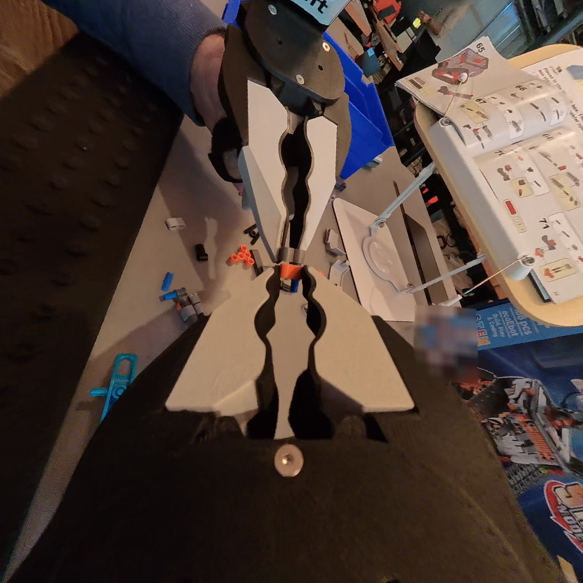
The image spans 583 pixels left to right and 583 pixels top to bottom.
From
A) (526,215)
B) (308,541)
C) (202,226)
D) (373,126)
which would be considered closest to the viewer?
(308,541)

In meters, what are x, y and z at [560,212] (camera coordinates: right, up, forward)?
(0.293, 0.086, 0.266)

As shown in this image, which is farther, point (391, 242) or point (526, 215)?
point (391, 242)

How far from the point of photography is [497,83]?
0.31 metres

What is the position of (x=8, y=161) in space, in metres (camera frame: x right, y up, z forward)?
(-0.177, 0.081, 0.153)

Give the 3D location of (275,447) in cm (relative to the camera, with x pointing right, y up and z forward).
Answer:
(-0.3, -3.3, 5.1)

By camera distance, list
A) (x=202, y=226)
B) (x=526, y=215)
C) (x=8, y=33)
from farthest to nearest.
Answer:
(x=8, y=33) > (x=526, y=215) > (x=202, y=226)

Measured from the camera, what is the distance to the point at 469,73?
332 millimetres

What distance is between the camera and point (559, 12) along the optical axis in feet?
14.50

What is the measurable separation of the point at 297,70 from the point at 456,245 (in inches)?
81.29

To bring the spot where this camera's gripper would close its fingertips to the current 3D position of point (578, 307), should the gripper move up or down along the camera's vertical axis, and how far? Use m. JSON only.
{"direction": "down", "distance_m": 0.032}

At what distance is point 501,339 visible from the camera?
33.1cm

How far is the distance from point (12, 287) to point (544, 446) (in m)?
0.48

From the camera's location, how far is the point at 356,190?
50.4 centimetres

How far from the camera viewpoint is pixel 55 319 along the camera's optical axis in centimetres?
13.8

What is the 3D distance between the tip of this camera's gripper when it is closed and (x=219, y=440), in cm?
11.2

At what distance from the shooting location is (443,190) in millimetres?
2062

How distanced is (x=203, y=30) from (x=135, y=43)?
66 mm

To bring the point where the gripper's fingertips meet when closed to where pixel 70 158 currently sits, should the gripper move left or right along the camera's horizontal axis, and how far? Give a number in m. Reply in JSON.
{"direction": "left", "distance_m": 0.160}

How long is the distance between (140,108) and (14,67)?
60.6cm

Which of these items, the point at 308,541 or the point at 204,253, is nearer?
the point at 308,541

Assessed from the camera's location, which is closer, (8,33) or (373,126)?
(373,126)

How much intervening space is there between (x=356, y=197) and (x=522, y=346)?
35.5cm

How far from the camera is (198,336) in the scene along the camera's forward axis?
0.08 m

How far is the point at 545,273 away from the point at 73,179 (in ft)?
1.41

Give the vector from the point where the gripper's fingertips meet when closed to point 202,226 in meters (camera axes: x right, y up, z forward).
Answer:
(-0.090, 0.051, 0.094)

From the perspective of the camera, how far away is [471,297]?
1853 mm
